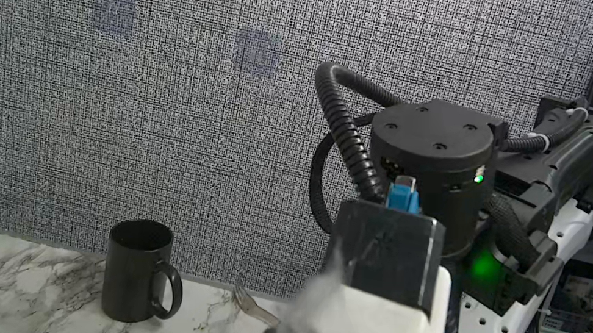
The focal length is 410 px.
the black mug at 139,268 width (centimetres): 9
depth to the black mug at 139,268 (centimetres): 50
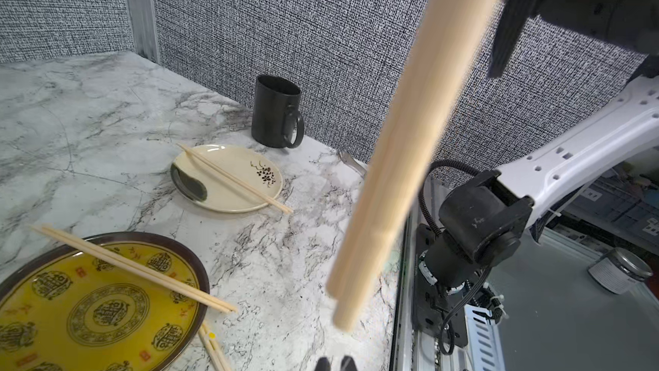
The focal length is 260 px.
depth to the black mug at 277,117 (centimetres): 45
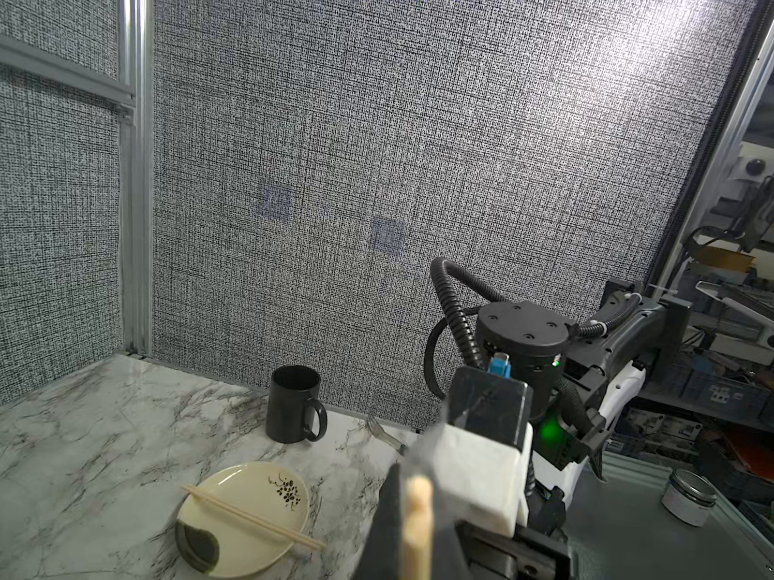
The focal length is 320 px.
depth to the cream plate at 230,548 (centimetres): 37
